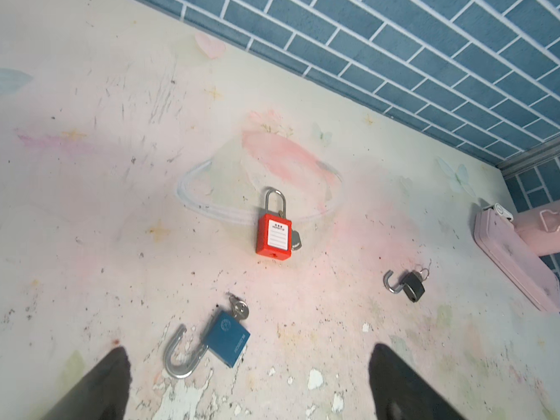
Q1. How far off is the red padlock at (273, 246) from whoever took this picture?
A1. 34 cm

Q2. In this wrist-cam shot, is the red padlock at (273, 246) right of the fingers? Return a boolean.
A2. true

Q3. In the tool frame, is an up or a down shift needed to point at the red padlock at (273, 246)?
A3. down

